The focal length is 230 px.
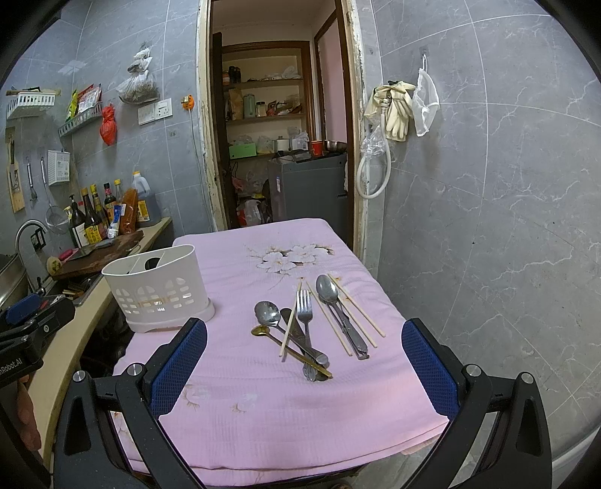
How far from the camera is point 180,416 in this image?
0.19 metres

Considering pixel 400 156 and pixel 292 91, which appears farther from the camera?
pixel 292 91

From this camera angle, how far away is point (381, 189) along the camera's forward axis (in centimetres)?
101.1

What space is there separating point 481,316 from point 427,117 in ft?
2.21

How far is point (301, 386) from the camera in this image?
0.25 metres

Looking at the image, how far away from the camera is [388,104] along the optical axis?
0.76 meters

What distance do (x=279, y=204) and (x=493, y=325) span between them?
1.43 m

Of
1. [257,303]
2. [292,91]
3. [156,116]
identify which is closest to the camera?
[257,303]

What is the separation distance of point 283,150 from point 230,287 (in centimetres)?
192.5

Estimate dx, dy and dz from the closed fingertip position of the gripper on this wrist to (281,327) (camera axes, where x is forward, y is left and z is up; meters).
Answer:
(0.223, 0.033, -0.079)

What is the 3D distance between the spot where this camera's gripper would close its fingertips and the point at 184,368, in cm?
7.2

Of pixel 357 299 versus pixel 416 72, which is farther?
pixel 416 72

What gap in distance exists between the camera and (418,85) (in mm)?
578

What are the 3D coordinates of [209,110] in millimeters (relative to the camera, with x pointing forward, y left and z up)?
(812, 405, 631)

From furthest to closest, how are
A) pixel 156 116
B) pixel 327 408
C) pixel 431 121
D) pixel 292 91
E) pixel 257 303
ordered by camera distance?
pixel 292 91
pixel 156 116
pixel 431 121
pixel 257 303
pixel 327 408

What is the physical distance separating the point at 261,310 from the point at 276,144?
6.655ft

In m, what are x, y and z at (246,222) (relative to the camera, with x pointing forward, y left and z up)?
(1.894, 0.462, 0.267)

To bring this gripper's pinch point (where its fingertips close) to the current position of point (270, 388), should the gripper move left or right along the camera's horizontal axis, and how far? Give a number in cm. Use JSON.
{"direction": "left", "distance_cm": 4.0}

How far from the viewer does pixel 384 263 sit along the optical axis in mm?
1244

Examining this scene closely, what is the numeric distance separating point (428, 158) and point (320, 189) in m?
0.80

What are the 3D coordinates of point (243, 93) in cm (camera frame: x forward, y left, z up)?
(182.2, 57.9, 157.8)

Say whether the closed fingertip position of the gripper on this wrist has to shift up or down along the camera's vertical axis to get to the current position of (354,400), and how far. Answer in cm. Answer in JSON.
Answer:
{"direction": "down", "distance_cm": 13.5}

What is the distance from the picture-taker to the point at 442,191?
70.0 centimetres

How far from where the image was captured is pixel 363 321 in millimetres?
348

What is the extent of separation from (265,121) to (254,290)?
6.958 feet

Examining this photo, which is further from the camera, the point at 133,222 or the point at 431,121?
the point at 133,222

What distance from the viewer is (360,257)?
1291 mm
